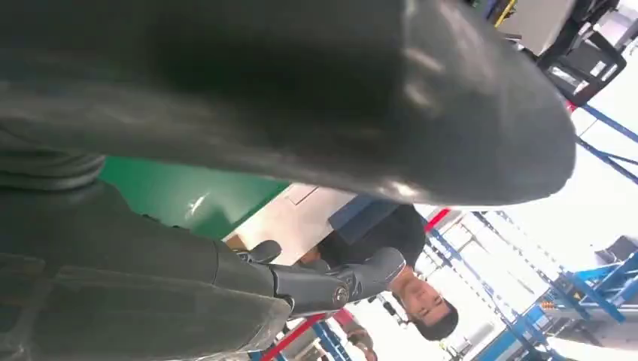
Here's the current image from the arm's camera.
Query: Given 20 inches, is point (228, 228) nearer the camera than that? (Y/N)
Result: N
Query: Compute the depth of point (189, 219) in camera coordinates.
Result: That's 23.9 inches.
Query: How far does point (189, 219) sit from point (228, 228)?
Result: It comes to 4.8 inches.
